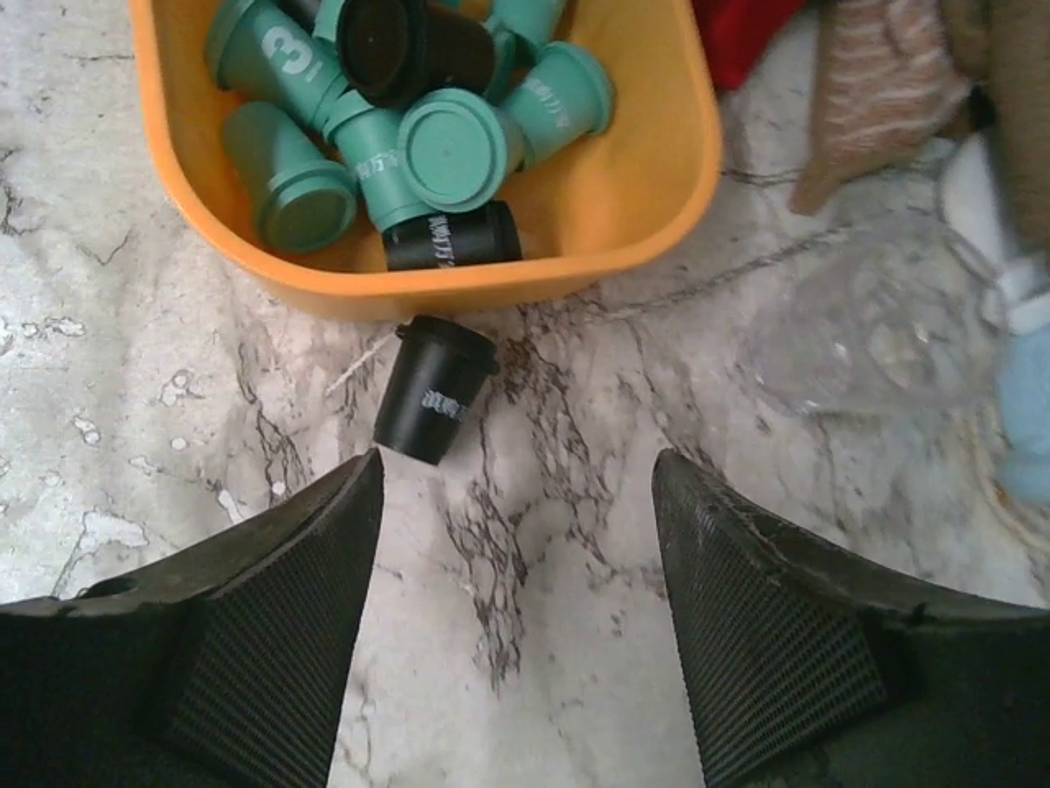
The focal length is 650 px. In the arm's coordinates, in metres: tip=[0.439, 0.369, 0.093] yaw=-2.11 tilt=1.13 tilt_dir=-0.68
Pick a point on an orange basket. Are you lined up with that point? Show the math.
Orange basket: pixel (617, 197)
Spot straight below the gripper: (449, 501)
Gap right in the picture ≈ 0.059 m
Gap up in the picture ≈ 0.116 m
Picture right, in the arm's axes = (cos(yaw), sin(yaw)) = (cos(-2.11), sin(-2.11)) = (-0.513, -0.858)
Picture up, in the arm's axes = (-sin(yaw), cos(yaw)) = (0.858, -0.513)
Move = gap right × picture right + gap up × picture up = 0.059 × (-0.513, -0.858) + 0.116 × (0.858, -0.513) = (0.069, -0.110) m
Target = tip + move = (0.439, 0.369) + (0.069, -0.110) = (0.508, 0.259) m
Distance to move = √(0.069² + (-0.110)²) = 0.130 m
Lined up (within 0.02 m)? 0.130 ≥ 0.02, so no
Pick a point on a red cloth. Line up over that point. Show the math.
Red cloth: pixel (739, 28)
Spot straight below the gripper: (449, 501)
Gap right in the picture ≈ 0.111 m
Gap up in the picture ≈ 0.193 m
Picture right, in the arm's axes = (cos(yaw), sin(yaw)) = (cos(-2.11), sin(-2.11)) = (-0.513, -0.858)
Picture up, in the arm's axes = (-sin(yaw), cos(yaw)) = (0.858, -0.513)
Move = gap right × picture right + gap up × picture up = 0.111 × (-0.513, -0.858) + 0.193 × (0.858, -0.513) = (0.109, -0.194) m
Target = tip + move = (0.439, 0.369) + (0.109, -0.194) = (0.548, 0.175) m
Distance to move = √(0.109² + (-0.194)²) = 0.223 m
Lined up already (within 0.02 m)? 0.223 ≥ 0.02, so no
